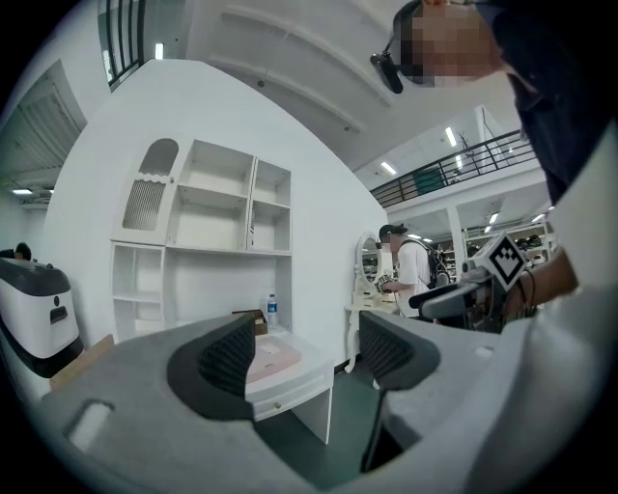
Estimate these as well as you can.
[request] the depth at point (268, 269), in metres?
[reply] Around 1.078 m.
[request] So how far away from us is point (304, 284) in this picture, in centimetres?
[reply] Close to 120.4 cm.
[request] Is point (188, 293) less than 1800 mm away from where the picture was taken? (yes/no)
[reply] Yes.
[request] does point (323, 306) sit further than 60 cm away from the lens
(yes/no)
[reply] Yes.
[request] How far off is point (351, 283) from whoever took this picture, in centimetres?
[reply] Looks like 154.1 cm.
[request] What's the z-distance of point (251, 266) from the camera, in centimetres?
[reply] That's 100.6 cm.
